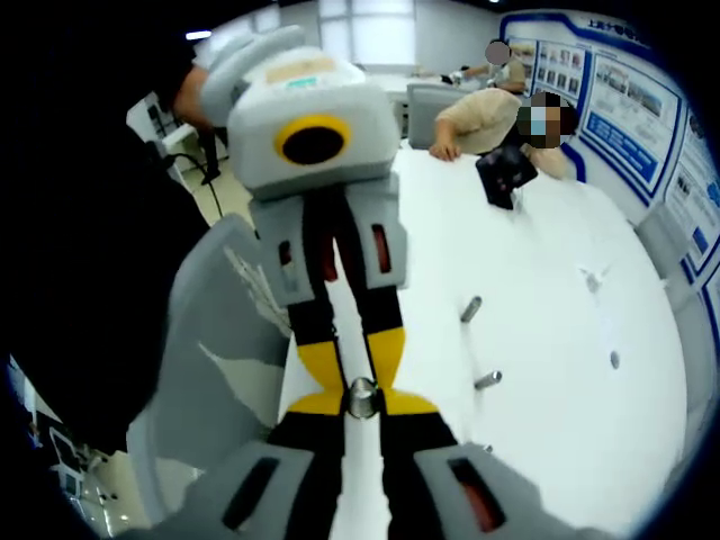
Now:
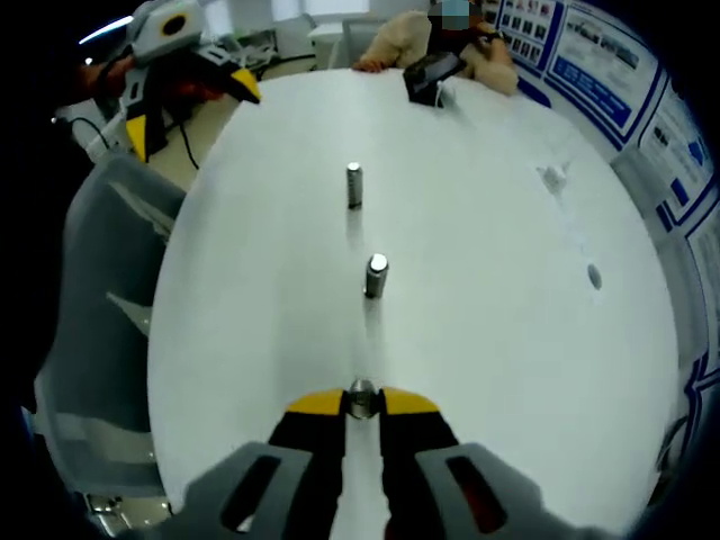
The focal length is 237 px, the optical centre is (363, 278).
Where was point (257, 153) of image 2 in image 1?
hidden
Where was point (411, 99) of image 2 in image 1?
[489, 201]
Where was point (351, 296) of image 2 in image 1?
[464, 387]
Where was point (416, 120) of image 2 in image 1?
[496, 228]
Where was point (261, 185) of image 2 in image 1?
hidden
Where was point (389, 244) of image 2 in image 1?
[487, 350]
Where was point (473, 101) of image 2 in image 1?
[533, 196]
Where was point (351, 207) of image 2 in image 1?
[462, 320]
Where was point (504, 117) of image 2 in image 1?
[557, 212]
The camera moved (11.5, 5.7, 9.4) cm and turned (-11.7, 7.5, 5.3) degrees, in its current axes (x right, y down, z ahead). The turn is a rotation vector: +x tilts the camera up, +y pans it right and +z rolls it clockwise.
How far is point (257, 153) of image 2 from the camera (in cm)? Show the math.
In image 1: hidden, so can't triangulate
Depth ≈ 29.5 cm
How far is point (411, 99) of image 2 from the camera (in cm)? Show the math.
In image 1: (489, 201)
Lens distortion: too large to triangulate
Depth ≈ 37.4 cm
